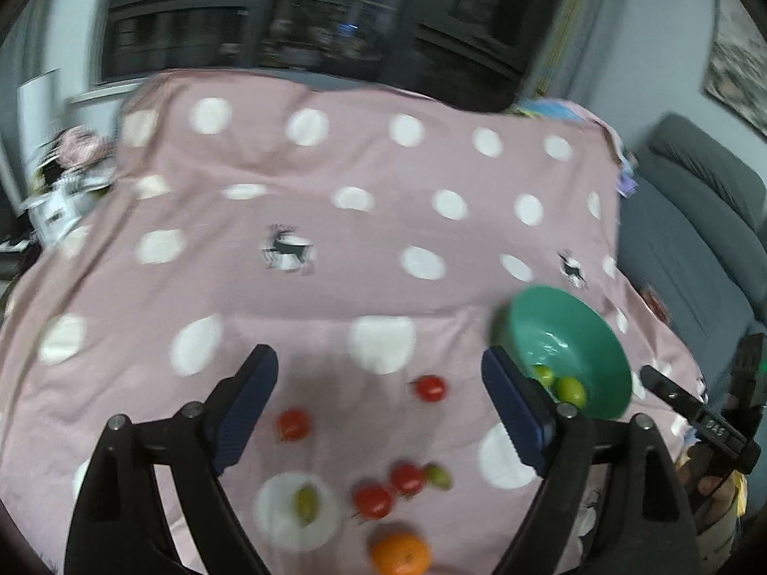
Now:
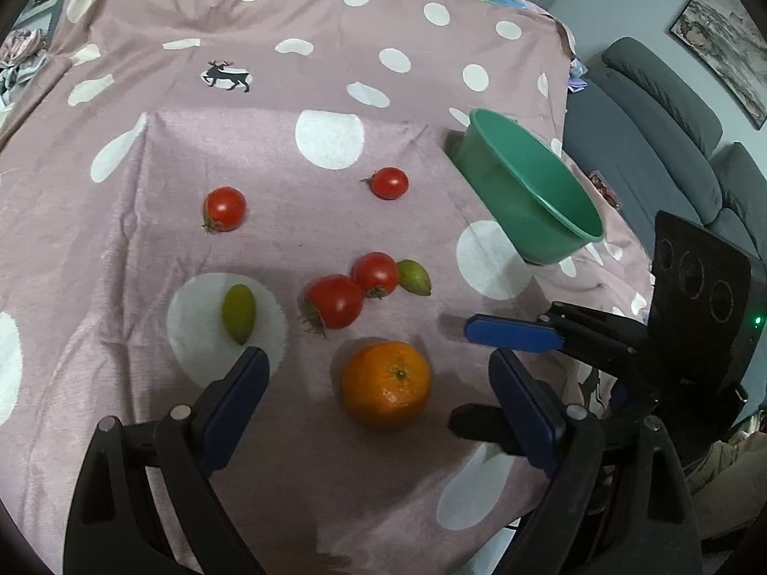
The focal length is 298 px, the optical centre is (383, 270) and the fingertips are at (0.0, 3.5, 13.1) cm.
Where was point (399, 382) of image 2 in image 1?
[406, 561]
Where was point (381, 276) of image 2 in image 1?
[411, 485]
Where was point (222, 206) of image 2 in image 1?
[292, 428]
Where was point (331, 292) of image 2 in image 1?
[370, 499]
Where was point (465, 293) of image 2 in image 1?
[480, 486]
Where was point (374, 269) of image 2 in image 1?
[405, 481]
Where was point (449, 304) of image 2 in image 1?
[465, 495]
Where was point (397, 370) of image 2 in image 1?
[407, 555]
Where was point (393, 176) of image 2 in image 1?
[434, 384]
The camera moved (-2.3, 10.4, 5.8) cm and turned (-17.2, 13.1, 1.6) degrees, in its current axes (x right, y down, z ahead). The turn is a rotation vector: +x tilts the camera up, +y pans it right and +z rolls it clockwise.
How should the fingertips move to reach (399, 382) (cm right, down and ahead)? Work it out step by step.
Same point in image 1: (406, 561)
Lens distortion: too large to triangulate
Depth ≈ 12.5 cm
Right of the camera ≈ 0.7 cm
Down from the camera ≈ 5.0 cm
Offset = (right, down, depth) − fingertips = (0.7, 5.0, 12.5) − (0.0, 3.5, 13.1) = (0.7, 1.5, -0.6) cm
Would the fingertips close on that exact spot? maybe
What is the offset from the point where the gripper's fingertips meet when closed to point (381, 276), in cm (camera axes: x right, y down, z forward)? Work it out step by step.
Same point in image 1: (411, 485)
Lens distortion: too large to triangulate
Depth ≈ 17.5 cm
Right of the camera = (x − centre x) × depth / focal length = (381 − 383) × 17.5 / 298 = -0.1 cm
Down from the camera = (y − centre y) × depth / focal length = (276 − 270) × 17.5 / 298 = 0.4 cm
Offset = (right, down, depth) − fingertips = (-0.1, 0.4, 17.5) − (0.0, 3.5, 13.1) = (-0.1, -3.1, 4.4) cm
Would the fingertips close on that exact spot? no
